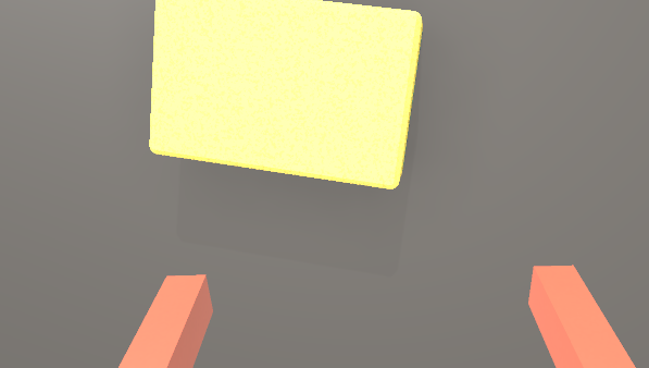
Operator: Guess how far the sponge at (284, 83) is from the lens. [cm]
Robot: It's roughly 20.1 centimeters from the lens.
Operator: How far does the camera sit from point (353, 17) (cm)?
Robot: I'd estimate 19.0 centimeters.
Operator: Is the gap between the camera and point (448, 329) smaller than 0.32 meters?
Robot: Yes
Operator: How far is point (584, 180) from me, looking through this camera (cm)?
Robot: Roughly 21.4 centimeters.
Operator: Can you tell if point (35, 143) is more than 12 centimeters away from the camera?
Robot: Yes
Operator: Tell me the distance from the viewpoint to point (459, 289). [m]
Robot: 0.235 meters, roughly.
